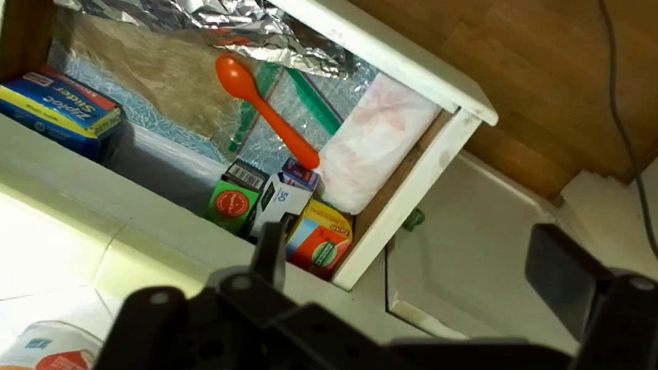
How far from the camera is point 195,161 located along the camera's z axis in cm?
53.6

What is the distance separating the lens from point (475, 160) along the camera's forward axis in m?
1.176

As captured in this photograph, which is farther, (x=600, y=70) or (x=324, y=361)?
(x=600, y=70)

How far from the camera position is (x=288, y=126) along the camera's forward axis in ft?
1.644

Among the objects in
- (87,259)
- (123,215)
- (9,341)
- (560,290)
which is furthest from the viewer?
(9,341)

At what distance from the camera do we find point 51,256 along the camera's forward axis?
362 millimetres

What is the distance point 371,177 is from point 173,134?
235 mm

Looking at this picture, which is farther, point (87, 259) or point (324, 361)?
point (87, 259)

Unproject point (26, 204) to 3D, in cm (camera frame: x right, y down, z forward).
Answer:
(-23.3, 1.5, 34.4)

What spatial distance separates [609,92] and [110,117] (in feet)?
3.626

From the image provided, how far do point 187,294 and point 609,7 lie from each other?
43.31 inches

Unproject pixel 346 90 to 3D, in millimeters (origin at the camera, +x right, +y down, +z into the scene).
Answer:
(18, -100, 480)

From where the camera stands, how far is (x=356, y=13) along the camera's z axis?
39.5 centimetres

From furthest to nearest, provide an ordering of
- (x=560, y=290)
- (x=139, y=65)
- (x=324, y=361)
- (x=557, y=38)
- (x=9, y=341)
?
(x=557, y=38) > (x=139, y=65) > (x=9, y=341) > (x=560, y=290) > (x=324, y=361)

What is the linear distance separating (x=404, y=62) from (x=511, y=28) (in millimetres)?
829

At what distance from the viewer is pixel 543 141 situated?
1.171 metres

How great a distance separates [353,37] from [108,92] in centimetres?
30.8

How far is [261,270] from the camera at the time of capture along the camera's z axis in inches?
4.92

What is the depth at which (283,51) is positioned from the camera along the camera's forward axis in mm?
454

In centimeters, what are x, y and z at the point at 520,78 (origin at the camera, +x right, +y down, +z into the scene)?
(46.1, -25.8, 111.1)

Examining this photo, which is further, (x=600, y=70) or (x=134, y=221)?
(x=600, y=70)

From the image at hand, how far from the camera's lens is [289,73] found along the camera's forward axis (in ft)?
1.561

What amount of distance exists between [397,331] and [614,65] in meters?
0.945
